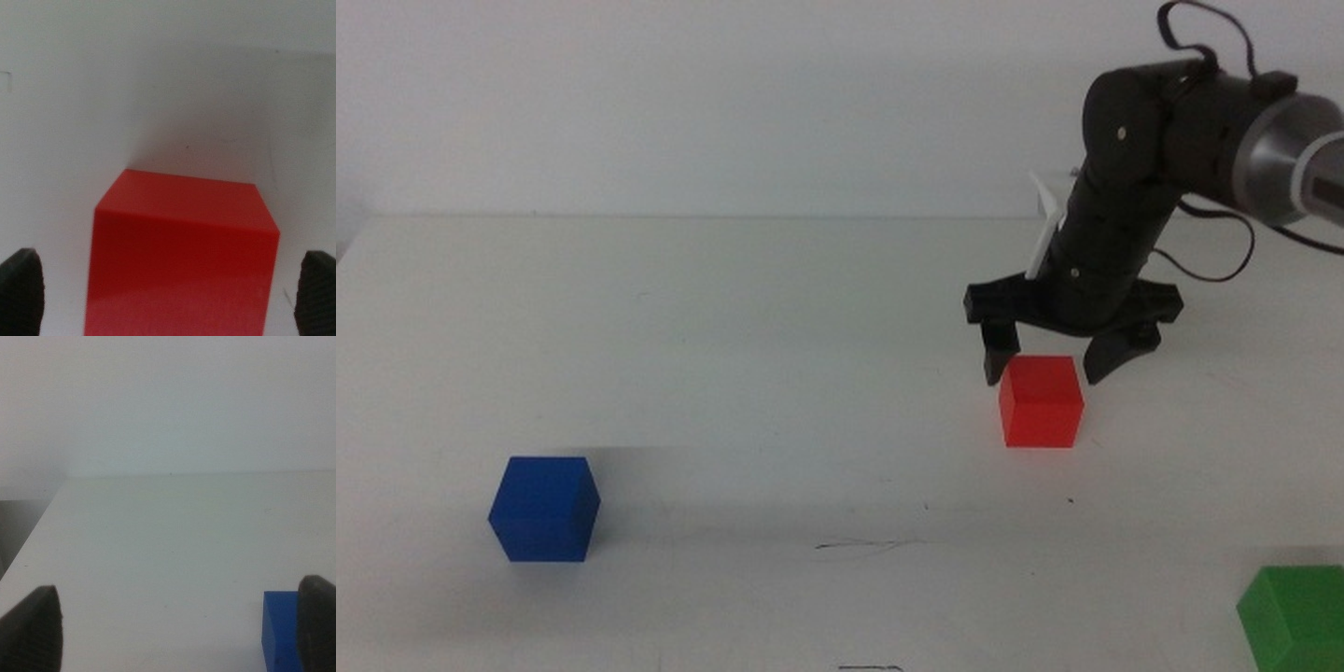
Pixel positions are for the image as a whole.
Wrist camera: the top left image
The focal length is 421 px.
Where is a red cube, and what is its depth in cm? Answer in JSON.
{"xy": [181, 257], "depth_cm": 10.9}
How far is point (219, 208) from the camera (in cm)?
12.2
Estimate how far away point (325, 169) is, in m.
0.148
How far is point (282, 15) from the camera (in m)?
0.141
